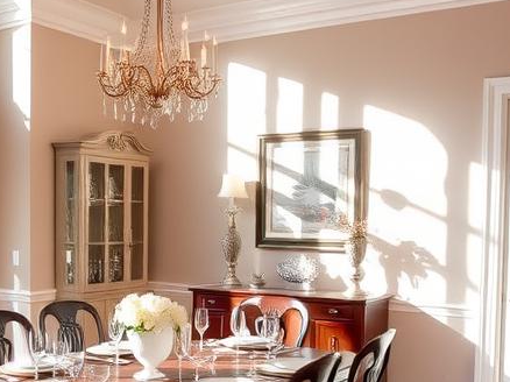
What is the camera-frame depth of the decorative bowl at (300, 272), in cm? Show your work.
Opposite edges: (276, 271), (319, 271)
Physical span across the view ≈ 32.3 cm
Span in pixels = 319 - 276 = 43 px
Focal length ≈ 820 px
Depth = focal length · physical span / span in pixels = 820 · 32.3 / 43 = 616.0 cm
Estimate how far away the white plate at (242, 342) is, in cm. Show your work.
Opposite edges: (220, 343), (268, 343)
Physical span across the view ≈ 24.9 cm
Span in pixels = 268 - 220 = 48 px
Depth = focal length · physical span / span in pixels = 820 · 24.9 / 48 = 425.4 cm
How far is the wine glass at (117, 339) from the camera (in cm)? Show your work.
Opposite edges: (116, 305), (116, 366)
Physical span across the view ≈ 27.8 cm
Span in pixels = 366 - 305 = 61 px
Depth = focal length · physical span / span in pixels = 820 · 27.8 / 61 = 373.7 cm
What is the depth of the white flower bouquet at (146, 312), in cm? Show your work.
Opposite edges: (114, 315), (188, 315)
Physical span across the view ≈ 31.5 cm
Span in pixels = 188 - 114 = 74 px
Depth = focal length · physical span / span in pixels = 820 · 31.5 / 74 = 349.1 cm
